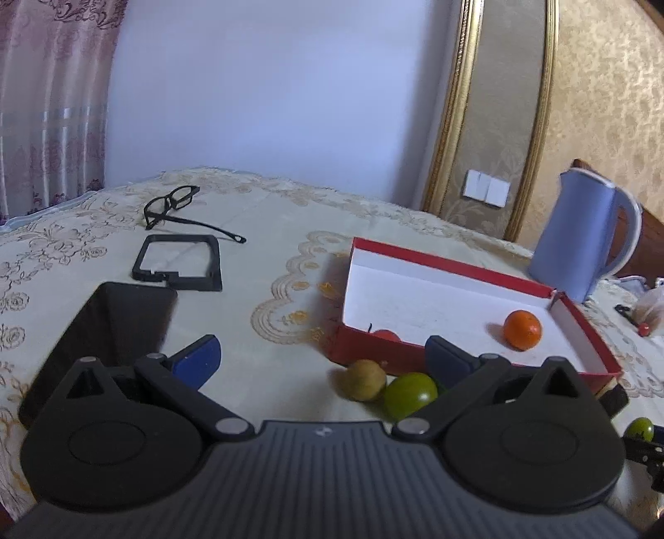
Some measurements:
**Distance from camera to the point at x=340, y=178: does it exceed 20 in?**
yes

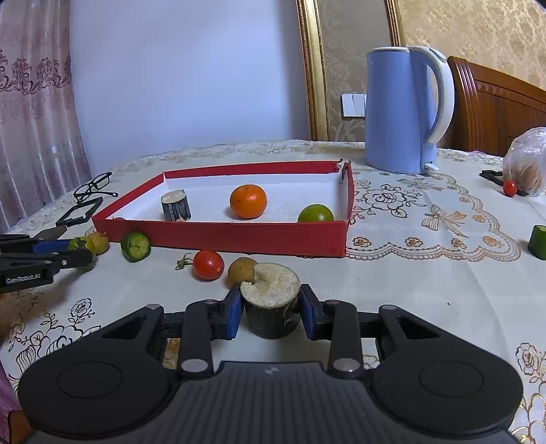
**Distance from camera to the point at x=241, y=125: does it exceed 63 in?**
no

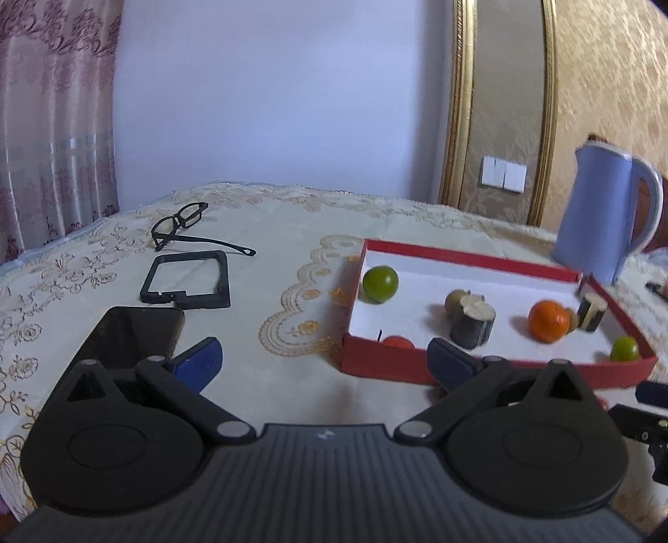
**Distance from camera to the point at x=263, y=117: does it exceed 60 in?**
no

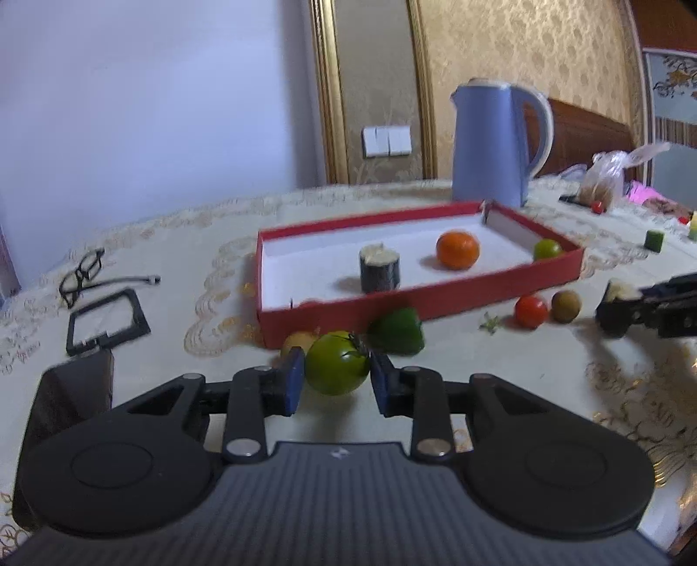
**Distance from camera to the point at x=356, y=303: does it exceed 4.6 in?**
yes

